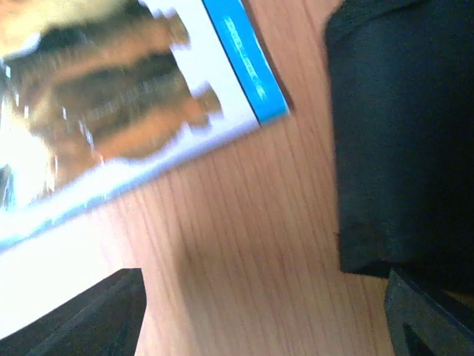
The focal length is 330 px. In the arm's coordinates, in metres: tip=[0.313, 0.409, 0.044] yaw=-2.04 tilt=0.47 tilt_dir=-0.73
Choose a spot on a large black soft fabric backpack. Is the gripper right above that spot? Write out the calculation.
Large black soft fabric backpack: at (428, 44)
Where the gripper would land: (257, 263)
Error right in the picture ≈ 0.047 m
Error up in the picture ≈ 0.071 m
Picture right, in the arm's axes = (cos(yaw), sin(yaw)) = (cos(-2.04), sin(-2.04)) = (-0.452, -0.892)
Picture up, in the arm's axes = (-sin(yaw), cos(yaw)) = (0.892, -0.452)
Move = error right * picture right + error up * picture up = 0.047 * (-0.452, -0.892) + 0.071 * (0.892, -0.452) = (0.042, -0.074) m
Goal = tip + move = (0.313, 0.409) + (0.042, -0.074) = (0.355, 0.335) m
Length of the move = sqrt(0.042^2 + (-0.074)^2) = 0.085 m
Lined up (within 0.02 m)? 0.085 >= 0.02, so no
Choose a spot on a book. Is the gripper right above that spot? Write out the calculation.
Book: at (120, 83)
Where the gripper would land: (257, 263)
Error right in the picture ≈ -0.047 m
Error up in the picture ≈ 0.062 m
Picture right, in the arm's axes = (cos(yaw), sin(yaw)) = (cos(-2.04), sin(-2.04)) = (-0.452, -0.892)
Picture up, in the arm's axes = (-sin(yaw), cos(yaw)) = (0.892, -0.452)
Move = error right * picture right + error up * picture up = -0.047 * (-0.452, -0.892) + 0.062 * (0.892, -0.452) = (0.077, 0.014) m
Goal = tip + move = (0.313, 0.409) + (0.077, 0.014) = (0.390, 0.423) m
Length of the move = sqrt(0.077^2 + 0.014^2) = 0.078 m
Lined up (within 0.02 m)? 0.078 >= 0.02, so no
